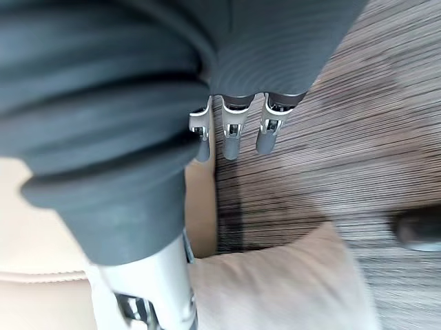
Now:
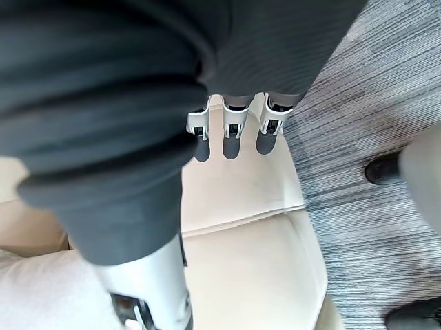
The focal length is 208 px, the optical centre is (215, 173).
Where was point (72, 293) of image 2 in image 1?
out of view
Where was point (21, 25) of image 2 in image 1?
on the gripper
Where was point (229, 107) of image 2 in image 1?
on the gripper
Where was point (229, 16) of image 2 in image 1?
on the gripper
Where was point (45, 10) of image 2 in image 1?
on the gripper
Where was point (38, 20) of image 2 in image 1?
on the gripper
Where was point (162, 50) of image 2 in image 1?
on the gripper
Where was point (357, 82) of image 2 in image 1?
[286, 140]
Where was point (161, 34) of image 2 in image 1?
on the gripper
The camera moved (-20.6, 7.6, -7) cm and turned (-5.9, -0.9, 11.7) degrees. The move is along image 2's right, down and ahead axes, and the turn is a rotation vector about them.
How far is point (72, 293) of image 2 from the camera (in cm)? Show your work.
Match in image 1: out of view, so can't triangulate
Depth by eye ≈ 31.2 cm
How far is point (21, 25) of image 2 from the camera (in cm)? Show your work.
Match in image 1: it moves with the camera, so can't triangulate
Depth by eye ≈ 3.2 cm
